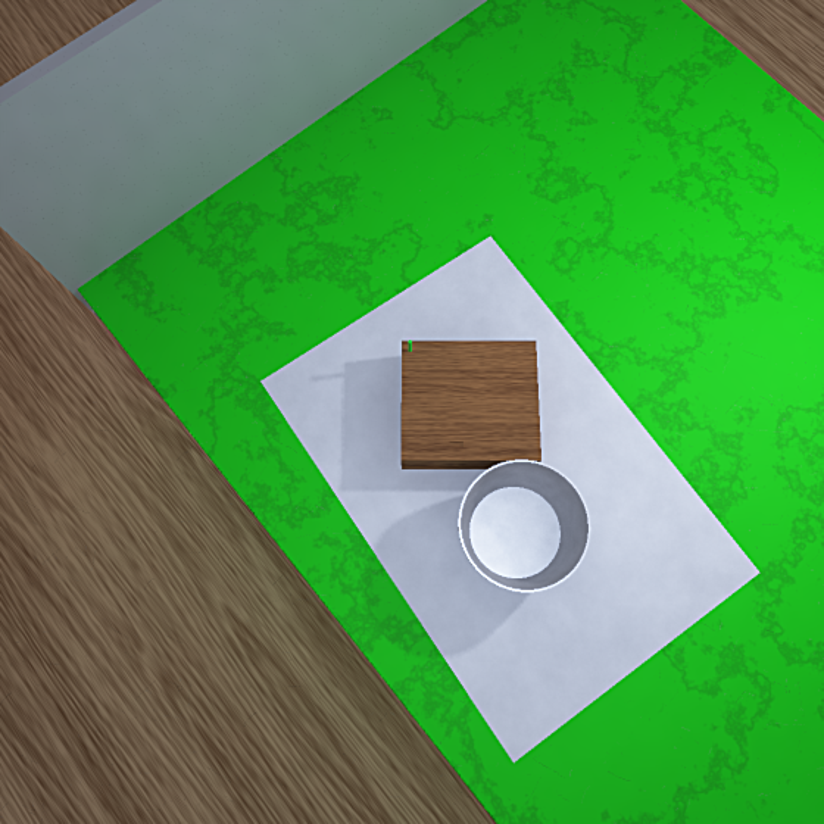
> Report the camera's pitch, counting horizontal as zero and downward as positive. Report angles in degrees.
74 degrees
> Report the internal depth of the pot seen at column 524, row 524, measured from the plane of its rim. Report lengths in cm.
9.4 cm
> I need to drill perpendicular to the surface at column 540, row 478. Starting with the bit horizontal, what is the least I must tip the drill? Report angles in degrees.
12 degrees
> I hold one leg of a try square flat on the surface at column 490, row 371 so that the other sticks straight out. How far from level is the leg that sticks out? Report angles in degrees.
90 degrees
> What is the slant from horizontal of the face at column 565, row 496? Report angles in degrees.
79 degrees
